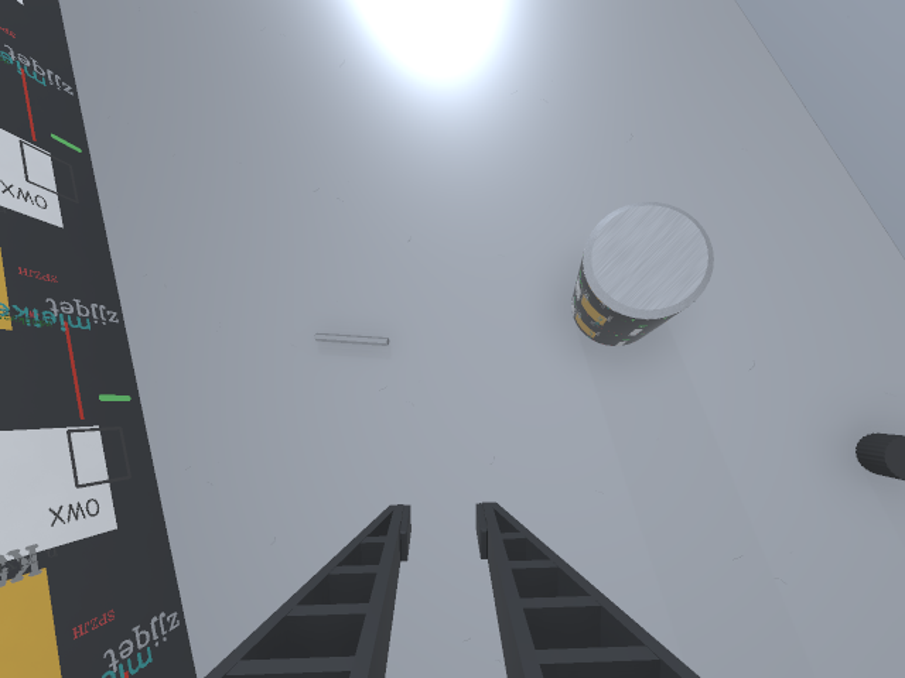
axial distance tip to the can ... 4 inches
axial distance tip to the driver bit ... 10 inches
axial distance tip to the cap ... 5 inches
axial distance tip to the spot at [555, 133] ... 11 inches
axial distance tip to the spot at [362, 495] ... 9 inches
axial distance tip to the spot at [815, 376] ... 7 inches
